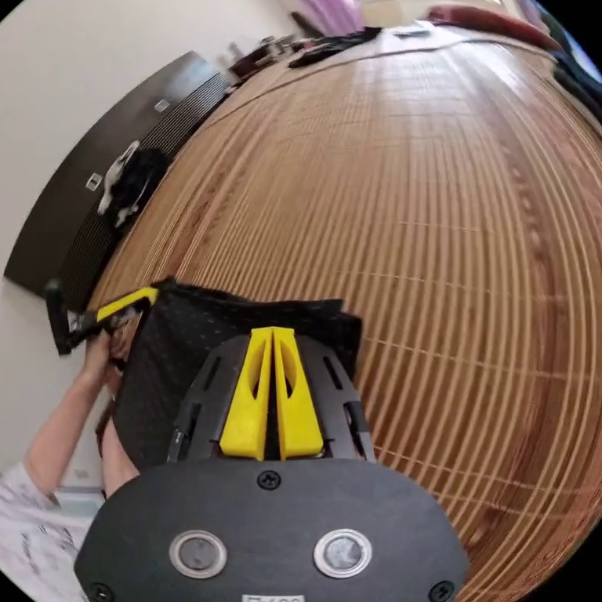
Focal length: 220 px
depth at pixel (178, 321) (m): 0.294
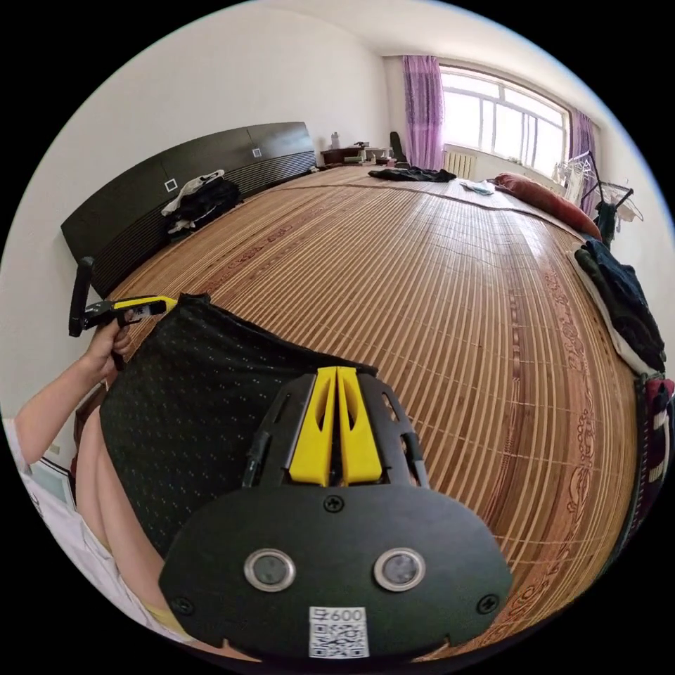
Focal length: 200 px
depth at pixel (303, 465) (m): 0.060
